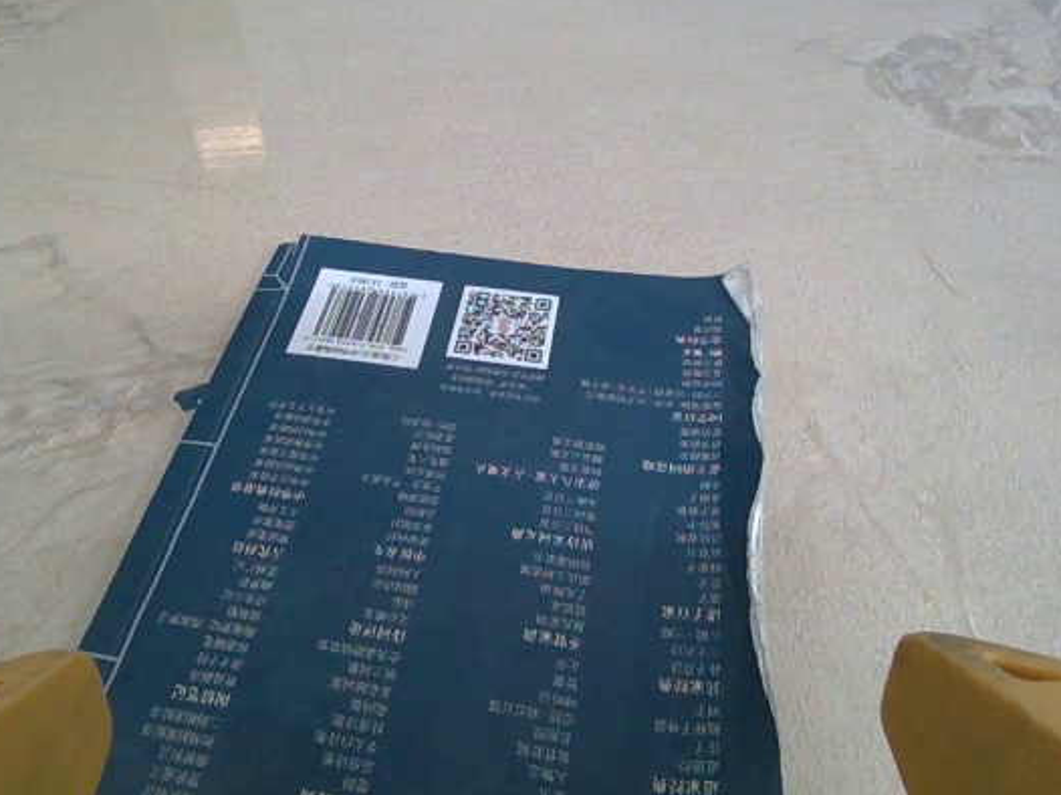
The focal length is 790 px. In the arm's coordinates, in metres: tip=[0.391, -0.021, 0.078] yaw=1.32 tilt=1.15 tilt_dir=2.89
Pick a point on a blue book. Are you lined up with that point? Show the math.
Blue book: at (468, 596)
Going straight down, the gripper lands at: (484, 792)
Offset right in the picture ≈ -0.003 m
Offset up in the picture ≈ 0.036 m
Picture right, in the arm's axes = (cos(yaw), sin(yaw)) = (cos(1.32), sin(1.32)) = (0.248, 0.969)
Picture up, in the arm's axes = (-sin(yaw), cos(yaw)) = (-0.969, 0.248)
Move = offset right × picture right + offset up × picture up = -0.003 × (0.248, 0.969) + 0.036 × (-0.969, 0.248) = (-0.036, 0.006) m
Target = tip + move = (0.391, -0.021) + (-0.036, 0.006) = (0.355, -0.015) m
Length of the move = √((-0.036)² + 0.006²) = 0.036 m
Lined up (within 0.02 m)? 0.036 ≥ 0.02, so no
